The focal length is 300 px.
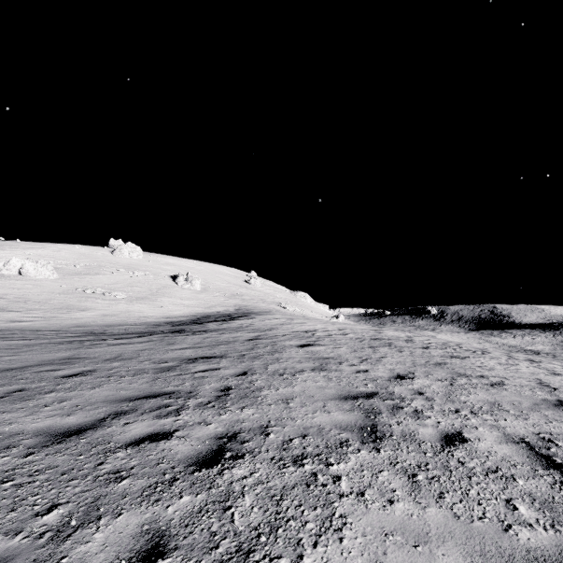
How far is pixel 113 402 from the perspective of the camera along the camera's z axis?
5.34m

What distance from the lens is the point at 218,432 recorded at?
4.11 m

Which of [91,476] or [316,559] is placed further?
[91,476]

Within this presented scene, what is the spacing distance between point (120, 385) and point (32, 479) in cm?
369

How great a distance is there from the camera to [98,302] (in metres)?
39.3

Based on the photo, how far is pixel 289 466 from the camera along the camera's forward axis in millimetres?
3247

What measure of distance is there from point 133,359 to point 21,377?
9.23ft

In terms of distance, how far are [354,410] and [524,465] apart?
7.52ft

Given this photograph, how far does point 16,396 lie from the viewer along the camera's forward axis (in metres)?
5.69

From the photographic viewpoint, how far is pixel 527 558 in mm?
2119

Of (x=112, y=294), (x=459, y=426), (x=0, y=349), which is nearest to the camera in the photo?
(x=459, y=426)

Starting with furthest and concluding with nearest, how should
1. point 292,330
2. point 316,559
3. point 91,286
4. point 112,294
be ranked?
point 91,286 > point 112,294 > point 292,330 > point 316,559

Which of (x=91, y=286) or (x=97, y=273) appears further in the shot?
(x=97, y=273)

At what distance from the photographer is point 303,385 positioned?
6.54 m

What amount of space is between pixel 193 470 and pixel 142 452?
0.82 meters

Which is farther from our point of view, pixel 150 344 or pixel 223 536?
pixel 150 344

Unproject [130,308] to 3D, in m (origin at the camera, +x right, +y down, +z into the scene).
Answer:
(-19.65, 3.63, 39.25)

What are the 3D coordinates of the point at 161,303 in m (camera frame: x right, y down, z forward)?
(-17.89, 3.48, 45.16)

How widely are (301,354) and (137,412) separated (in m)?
6.46

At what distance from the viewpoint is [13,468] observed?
3208 millimetres

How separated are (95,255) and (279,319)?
57226 mm

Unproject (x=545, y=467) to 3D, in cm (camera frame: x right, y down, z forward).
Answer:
(315, 222, 347)

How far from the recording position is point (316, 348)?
39.6ft
